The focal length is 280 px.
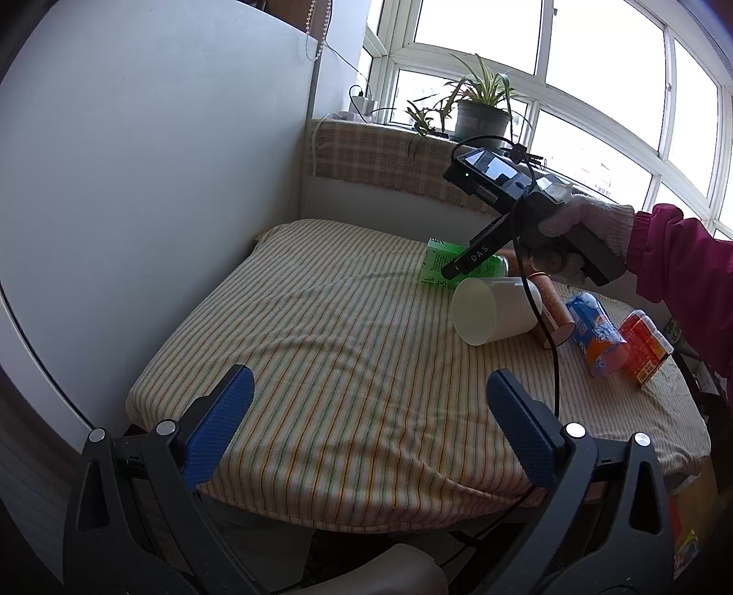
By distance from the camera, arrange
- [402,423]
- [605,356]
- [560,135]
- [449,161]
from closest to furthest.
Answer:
1. [402,423]
2. [605,356]
3. [449,161]
4. [560,135]

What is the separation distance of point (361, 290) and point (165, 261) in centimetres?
25.1

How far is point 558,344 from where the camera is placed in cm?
30.2

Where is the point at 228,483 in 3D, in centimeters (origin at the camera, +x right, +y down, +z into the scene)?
(-10.1, 13.9, 14.9)

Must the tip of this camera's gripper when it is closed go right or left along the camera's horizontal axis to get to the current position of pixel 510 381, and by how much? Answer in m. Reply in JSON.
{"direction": "right", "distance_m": 0.051}

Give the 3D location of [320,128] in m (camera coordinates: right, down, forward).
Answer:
(-0.104, -0.349, 0.536)

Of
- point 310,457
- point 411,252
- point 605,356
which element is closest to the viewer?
point 310,457

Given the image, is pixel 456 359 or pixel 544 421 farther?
pixel 456 359

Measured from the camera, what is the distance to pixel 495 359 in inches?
11.00

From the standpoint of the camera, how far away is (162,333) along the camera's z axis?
0.953 feet

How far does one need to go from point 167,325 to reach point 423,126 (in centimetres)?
54.6

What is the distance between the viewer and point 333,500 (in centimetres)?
14.8

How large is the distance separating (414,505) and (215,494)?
15.1cm

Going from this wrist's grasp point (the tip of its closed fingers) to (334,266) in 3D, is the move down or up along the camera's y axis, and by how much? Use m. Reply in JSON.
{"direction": "up", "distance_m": 0.067}

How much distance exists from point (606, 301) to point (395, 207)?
0.52 metres

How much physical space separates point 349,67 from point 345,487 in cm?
86.7

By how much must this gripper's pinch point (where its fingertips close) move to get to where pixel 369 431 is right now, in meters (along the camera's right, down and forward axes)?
(0.001, 0.072, 0.064)

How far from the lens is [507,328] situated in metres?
0.27

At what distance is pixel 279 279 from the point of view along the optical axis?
1.120 ft

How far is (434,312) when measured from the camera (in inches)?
13.23

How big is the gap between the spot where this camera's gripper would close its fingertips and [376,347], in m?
0.15

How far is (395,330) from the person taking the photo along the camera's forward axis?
29.6cm

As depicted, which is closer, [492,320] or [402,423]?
[402,423]

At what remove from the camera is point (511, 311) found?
0.27 m

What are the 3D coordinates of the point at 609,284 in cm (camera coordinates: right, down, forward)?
(63.6, -1.2, 53.9)

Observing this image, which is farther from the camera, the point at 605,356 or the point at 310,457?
the point at 605,356

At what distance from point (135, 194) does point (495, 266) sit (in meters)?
0.43
